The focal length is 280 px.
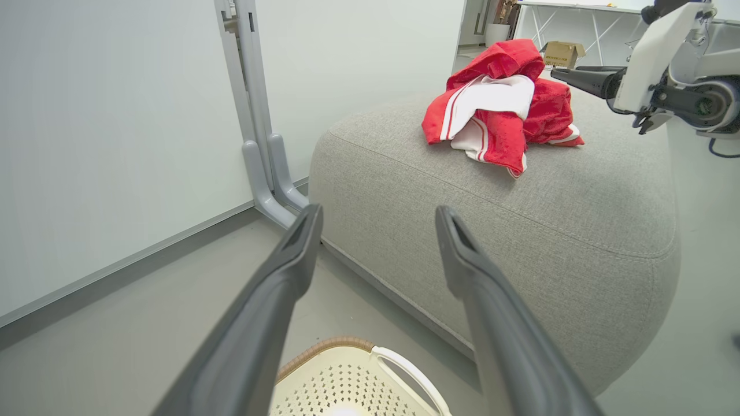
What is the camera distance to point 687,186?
3.513ft

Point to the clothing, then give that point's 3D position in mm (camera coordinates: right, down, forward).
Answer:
(496,110), at (154, -108, 345)

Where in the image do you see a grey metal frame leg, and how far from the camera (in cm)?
[264, 142], 70.2 cm

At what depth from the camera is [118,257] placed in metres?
0.54

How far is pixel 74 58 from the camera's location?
0.39m

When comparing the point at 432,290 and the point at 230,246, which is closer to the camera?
the point at 432,290

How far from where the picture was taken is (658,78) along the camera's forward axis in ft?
0.80

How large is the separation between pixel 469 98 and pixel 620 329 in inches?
12.41

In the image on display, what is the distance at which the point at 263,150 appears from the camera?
0.71 metres

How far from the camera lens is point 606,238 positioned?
289 millimetres

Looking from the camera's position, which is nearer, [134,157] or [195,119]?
[134,157]

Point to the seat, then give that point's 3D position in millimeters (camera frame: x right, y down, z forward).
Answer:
(520, 196), at (178, -3, 334)

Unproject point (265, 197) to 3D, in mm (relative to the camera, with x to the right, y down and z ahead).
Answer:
(-273, -3, 734)

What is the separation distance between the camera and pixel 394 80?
3.295 feet

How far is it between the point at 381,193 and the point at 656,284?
32.7 cm

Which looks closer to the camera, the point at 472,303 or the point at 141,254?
the point at 472,303

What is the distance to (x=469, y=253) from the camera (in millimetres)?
85

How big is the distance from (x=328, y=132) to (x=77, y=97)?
39.5cm

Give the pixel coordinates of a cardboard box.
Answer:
[563,53]

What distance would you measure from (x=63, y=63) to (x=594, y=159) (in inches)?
30.53

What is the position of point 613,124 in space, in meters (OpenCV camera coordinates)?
(0.448, -0.137, 0.506)
